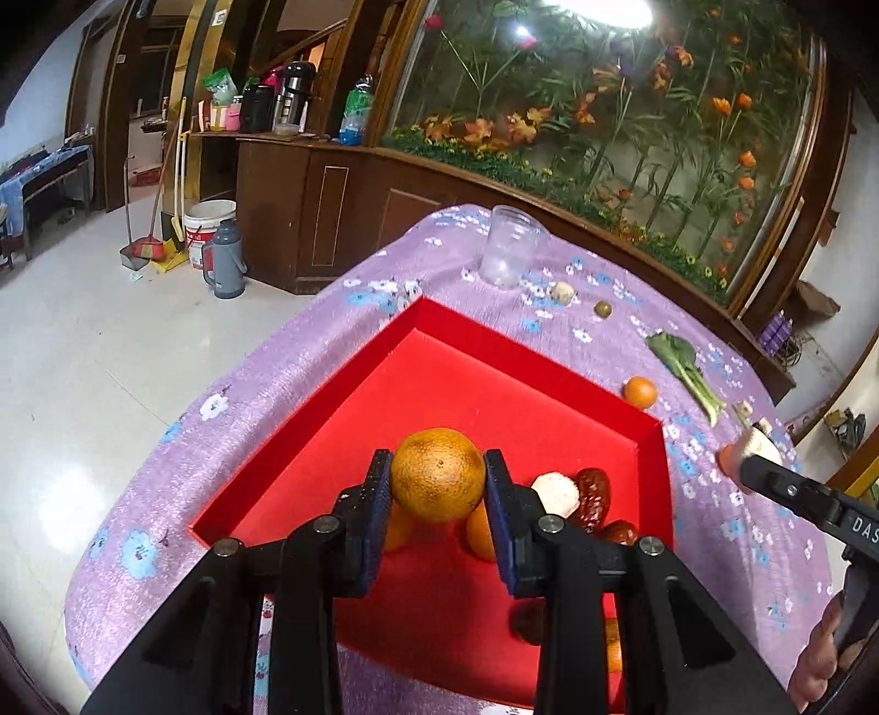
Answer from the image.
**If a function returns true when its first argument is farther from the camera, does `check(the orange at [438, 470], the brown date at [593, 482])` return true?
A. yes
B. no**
B. no

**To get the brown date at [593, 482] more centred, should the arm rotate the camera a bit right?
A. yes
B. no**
A. yes

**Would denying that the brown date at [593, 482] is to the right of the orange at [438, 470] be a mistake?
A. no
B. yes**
B. yes

